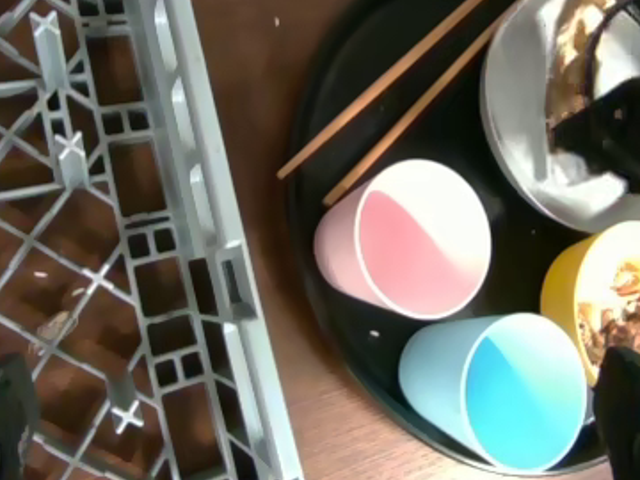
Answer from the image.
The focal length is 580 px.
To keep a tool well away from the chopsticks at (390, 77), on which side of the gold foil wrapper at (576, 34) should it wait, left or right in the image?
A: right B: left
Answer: A
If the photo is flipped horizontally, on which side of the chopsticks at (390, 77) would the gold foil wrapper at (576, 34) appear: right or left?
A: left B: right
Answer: A
